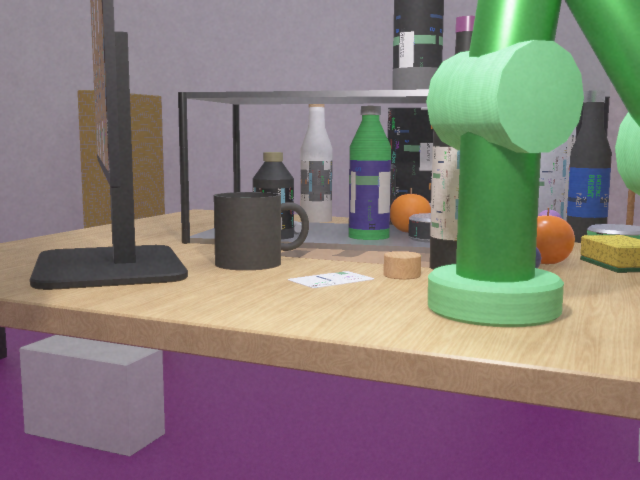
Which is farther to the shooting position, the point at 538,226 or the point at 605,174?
the point at 605,174

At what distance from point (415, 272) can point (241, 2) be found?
3.228 meters

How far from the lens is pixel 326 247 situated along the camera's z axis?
1.012 meters

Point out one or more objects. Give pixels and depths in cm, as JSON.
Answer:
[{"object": "mug", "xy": [252, 230], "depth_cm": 84.6}]

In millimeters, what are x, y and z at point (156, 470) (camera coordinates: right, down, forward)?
(-511, 720, 2187)

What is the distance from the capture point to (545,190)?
120.6 cm

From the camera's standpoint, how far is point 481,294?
1.977ft

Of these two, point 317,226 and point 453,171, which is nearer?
point 453,171

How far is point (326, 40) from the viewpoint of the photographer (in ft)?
12.332

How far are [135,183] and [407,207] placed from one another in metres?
2.314

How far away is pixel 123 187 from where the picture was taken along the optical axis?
0.829 meters

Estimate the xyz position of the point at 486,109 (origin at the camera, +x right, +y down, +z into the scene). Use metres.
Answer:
(0.139, -0.109, 0.584)

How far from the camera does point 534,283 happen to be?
0.618 meters

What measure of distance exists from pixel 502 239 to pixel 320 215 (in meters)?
0.719

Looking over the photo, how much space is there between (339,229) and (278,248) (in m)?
0.295

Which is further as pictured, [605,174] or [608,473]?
[608,473]

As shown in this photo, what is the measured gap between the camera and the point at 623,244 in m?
0.856

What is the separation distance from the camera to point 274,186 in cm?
103.0
